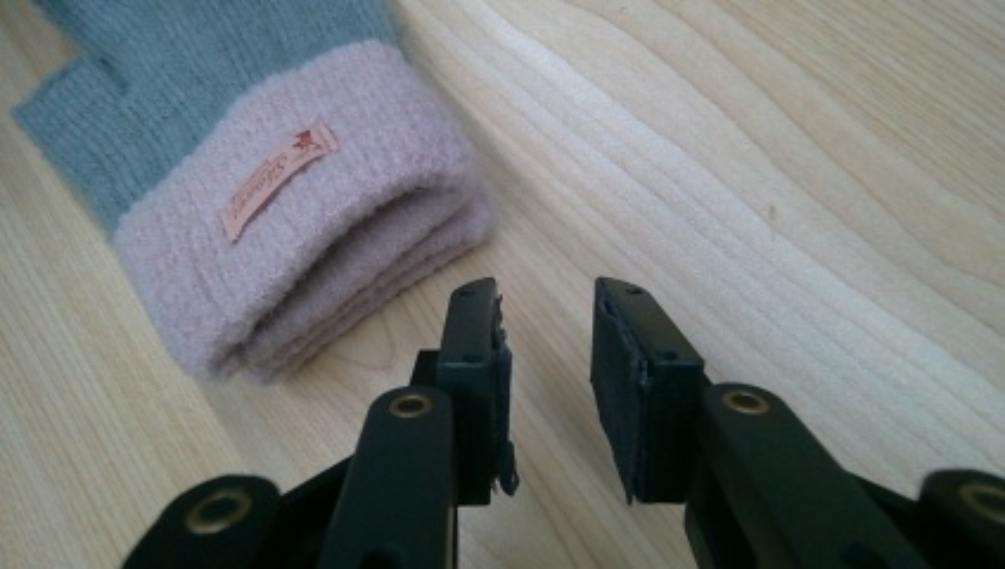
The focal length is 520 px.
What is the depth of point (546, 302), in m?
0.138
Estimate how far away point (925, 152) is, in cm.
13.5
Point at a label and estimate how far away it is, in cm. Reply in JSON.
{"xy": [311, 143], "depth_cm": 11.4}
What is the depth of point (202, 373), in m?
0.109
